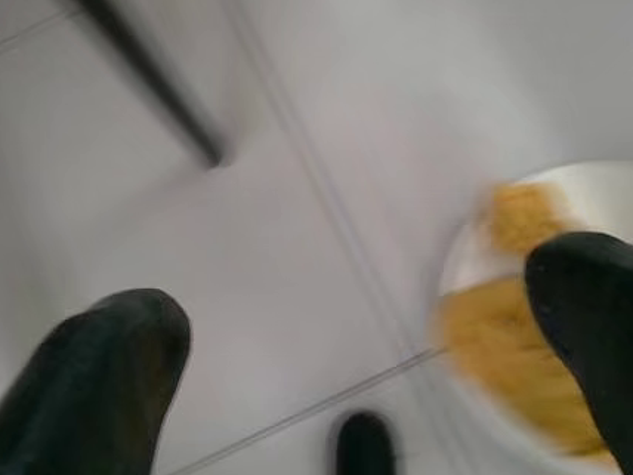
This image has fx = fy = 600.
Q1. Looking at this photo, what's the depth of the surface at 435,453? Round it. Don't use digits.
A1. Sixty-three centimetres

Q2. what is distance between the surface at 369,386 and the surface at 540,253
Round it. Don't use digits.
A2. Fifty-five centimetres

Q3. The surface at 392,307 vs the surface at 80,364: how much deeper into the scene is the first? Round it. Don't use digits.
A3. Fifty-seven centimetres

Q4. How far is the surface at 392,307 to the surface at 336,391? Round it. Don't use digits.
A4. Ten centimetres

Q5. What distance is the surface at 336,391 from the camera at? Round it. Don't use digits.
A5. Sixty-three centimetres

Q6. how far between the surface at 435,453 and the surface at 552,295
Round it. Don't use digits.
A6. Fifty-eight centimetres

